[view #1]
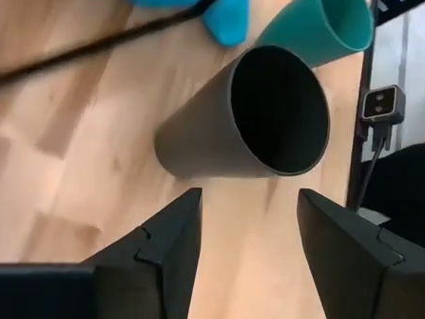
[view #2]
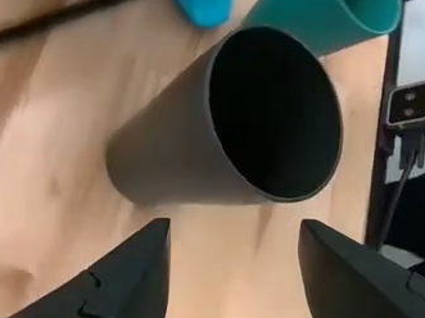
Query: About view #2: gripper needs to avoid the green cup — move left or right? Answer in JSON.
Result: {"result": "left"}
